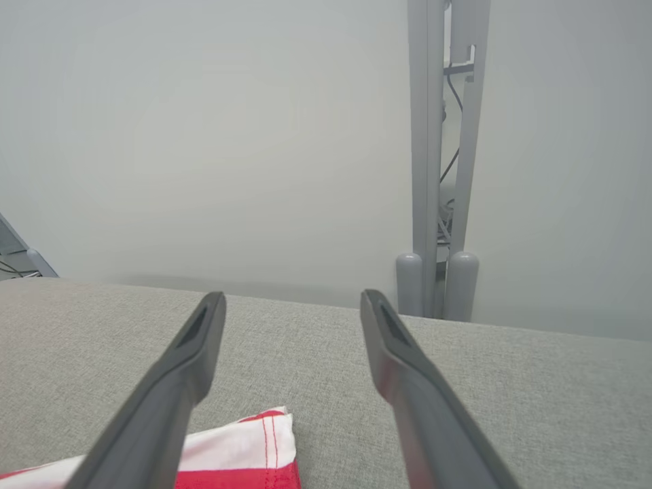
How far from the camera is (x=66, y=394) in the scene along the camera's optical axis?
9.96 inches

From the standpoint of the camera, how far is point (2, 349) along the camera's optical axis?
0.325 metres

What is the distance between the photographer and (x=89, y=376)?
10.57 inches

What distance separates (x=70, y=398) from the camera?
25.0cm

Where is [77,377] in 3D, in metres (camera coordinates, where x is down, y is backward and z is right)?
(0.120, -0.269, -0.226)

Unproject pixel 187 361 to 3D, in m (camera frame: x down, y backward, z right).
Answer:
(0.028, -0.075, -0.033)

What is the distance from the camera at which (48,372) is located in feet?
0.923

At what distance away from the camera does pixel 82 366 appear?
0.922 ft

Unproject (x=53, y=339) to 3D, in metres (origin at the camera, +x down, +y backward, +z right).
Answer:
(0.103, -0.326, -0.299)

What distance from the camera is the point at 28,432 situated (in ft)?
0.739

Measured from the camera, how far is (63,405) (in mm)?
243

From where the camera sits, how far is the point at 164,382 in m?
0.068
